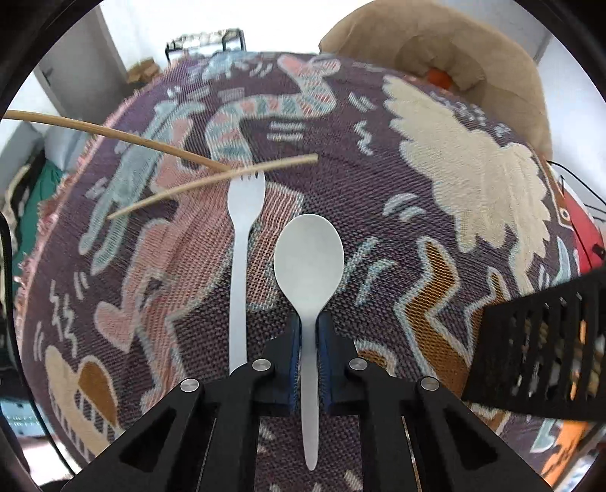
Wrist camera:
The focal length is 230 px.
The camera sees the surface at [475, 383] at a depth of 4.3 inches.
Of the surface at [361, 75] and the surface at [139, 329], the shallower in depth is the surface at [139, 329].
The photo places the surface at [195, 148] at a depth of 7.2 inches.
